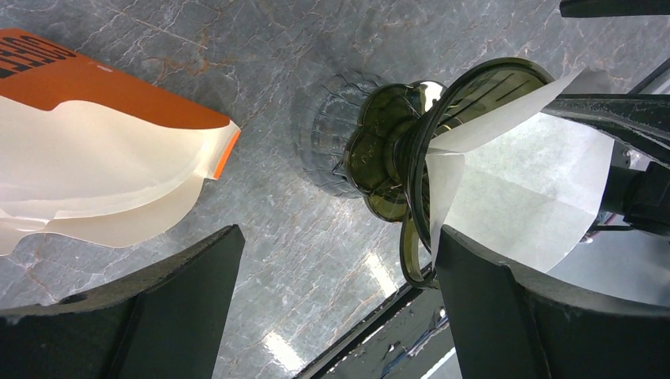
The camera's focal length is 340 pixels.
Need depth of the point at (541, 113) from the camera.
16.8 centimeters

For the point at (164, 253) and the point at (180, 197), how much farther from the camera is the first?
3.8 centimeters

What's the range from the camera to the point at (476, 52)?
35.7 centimeters

